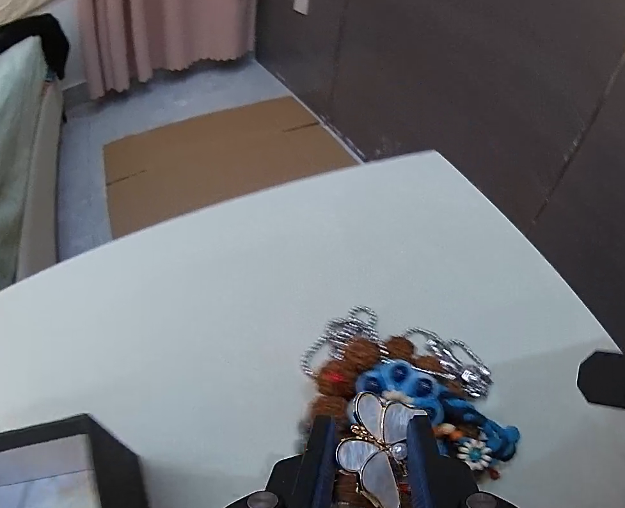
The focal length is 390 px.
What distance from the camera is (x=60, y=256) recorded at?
830mm

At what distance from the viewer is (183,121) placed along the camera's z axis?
4.036ft

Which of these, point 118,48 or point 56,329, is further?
point 118,48

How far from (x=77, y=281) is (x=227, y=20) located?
4.851ft

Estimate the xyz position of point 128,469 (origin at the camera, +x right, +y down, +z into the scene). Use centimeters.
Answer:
(-8.2, 8.6, 13.7)

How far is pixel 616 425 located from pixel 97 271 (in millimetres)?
343

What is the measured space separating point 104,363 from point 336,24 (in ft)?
3.59

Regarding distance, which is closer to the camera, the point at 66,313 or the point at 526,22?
the point at 66,313

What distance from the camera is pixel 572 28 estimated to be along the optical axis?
0.43m

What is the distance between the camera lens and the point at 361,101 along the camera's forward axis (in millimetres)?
1019

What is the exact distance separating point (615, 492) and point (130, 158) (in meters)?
1.27

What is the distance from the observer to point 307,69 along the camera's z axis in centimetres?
122.7

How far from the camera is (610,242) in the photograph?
48.6cm

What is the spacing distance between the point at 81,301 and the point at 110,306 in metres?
0.02

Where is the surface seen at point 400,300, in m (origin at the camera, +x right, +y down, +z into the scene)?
(0.052, 0.027, 0.227)

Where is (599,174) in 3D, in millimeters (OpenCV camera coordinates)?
(426, -143, 478)

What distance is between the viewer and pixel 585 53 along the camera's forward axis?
0.43 meters

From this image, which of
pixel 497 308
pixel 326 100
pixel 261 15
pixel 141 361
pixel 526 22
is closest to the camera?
pixel 141 361

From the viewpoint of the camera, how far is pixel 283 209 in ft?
0.90

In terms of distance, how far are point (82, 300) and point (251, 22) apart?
1.57 metres

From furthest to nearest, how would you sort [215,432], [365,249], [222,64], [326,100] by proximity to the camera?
[222,64], [326,100], [365,249], [215,432]

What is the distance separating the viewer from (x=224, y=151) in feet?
3.63

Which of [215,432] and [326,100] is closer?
[215,432]
